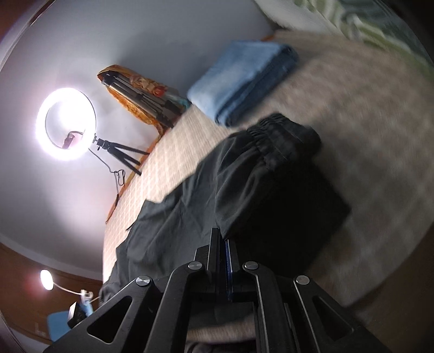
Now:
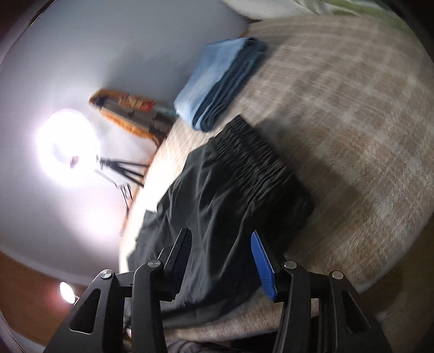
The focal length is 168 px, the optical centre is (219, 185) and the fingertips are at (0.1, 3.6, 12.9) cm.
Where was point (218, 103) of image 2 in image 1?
[246, 101]
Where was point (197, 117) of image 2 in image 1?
[221, 111]
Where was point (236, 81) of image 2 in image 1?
[266, 83]
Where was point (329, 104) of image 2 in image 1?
[361, 128]
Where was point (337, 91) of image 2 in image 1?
[367, 118]
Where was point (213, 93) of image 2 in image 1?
[241, 90]
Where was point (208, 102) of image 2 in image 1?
[234, 98]
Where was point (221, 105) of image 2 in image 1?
[249, 104]
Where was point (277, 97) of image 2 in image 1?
[311, 110]
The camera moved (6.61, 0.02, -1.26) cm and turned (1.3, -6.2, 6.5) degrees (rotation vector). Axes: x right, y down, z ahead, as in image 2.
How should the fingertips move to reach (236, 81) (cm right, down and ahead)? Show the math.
Same point in image 1: (266, 83)
Lens distortion: too large to triangulate
Depth by eye ~ 26.0 cm
Right of the camera ~ 3.1 cm
Down from the camera ~ -18.9 cm
From the fingertips = (right, down, depth) - fingertips = (3.1, -18.9, 26.0) - (0.1, 3.6, 12.9) = (3.0, -22.5, 13.1) cm
Between the fingers? no
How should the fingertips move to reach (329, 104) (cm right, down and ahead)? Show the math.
Same point in image 1: (361, 128)
Lens distortion: too large to triangulate
Depth by eye ~ 14.7 cm
Right of the camera ~ 12.9 cm
Down from the camera ~ -9.5 cm
From the fingertips = (right, down, depth) - fingertips = (12.9, -9.5, 14.7) - (0.1, 3.6, 12.9) = (12.8, -13.1, 1.8) cm
Between the fingers? no
